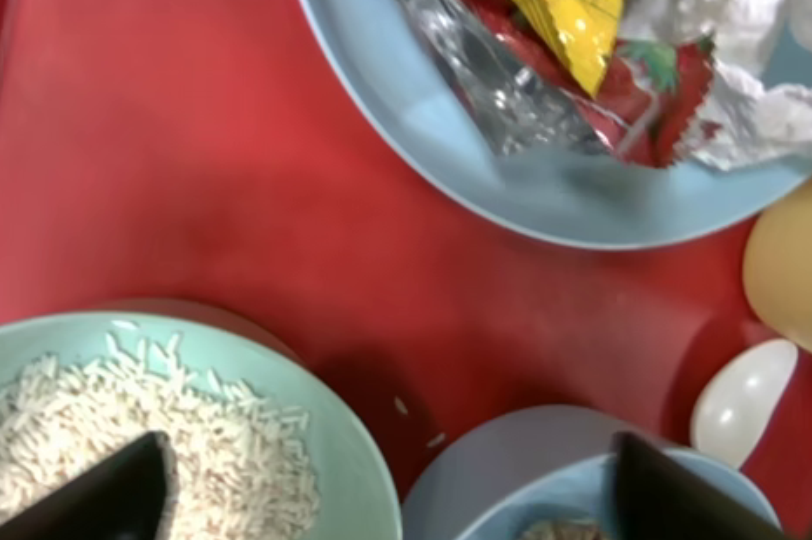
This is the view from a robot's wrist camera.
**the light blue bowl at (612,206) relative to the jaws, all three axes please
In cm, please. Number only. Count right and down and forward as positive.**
[6.3, -1.5, 8.2]

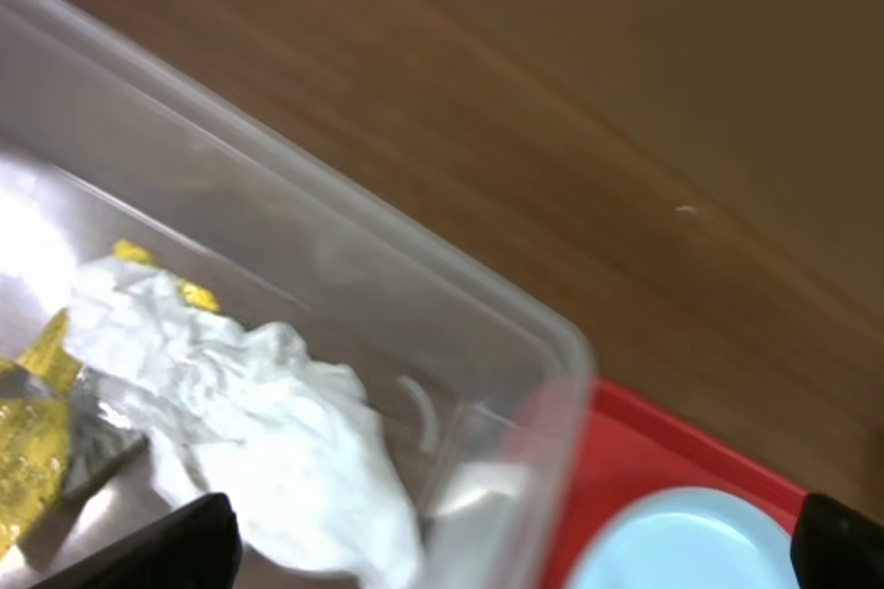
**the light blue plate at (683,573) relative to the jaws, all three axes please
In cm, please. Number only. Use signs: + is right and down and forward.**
[8.7, 18.3, 14.3]

